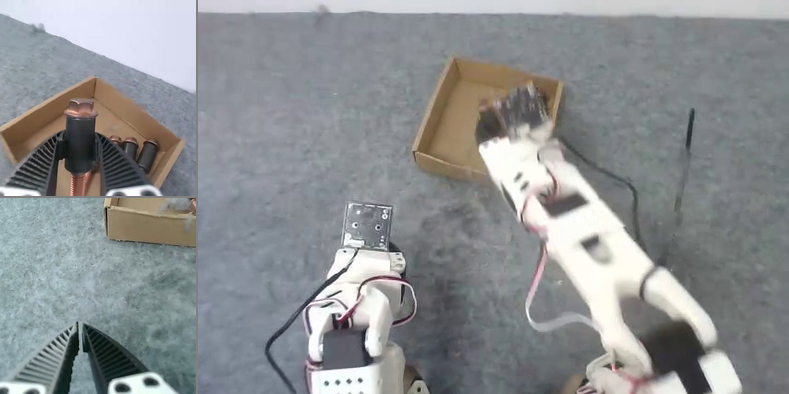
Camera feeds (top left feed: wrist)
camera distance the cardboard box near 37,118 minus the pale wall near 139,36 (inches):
-4.5
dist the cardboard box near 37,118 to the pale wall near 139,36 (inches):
9.0
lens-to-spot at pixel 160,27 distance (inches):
12.2
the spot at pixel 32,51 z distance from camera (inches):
14.1
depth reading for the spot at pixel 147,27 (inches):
12.5
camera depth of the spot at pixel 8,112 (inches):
9.9
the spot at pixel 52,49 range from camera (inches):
14.7
